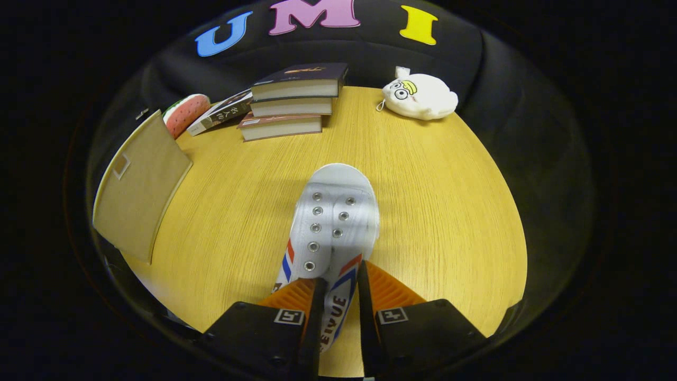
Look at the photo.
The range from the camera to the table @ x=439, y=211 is 0.19 meters.
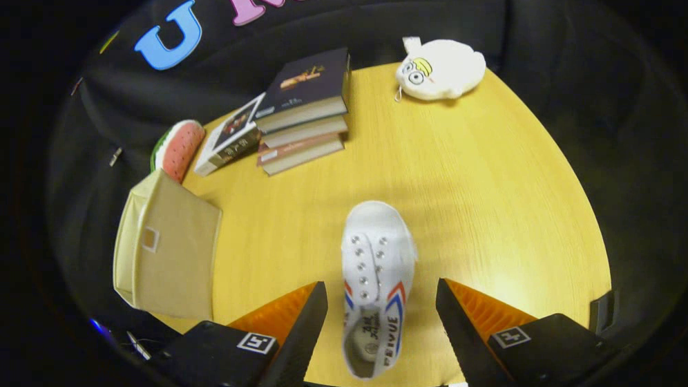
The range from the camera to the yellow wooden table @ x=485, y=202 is 0.25 meters.
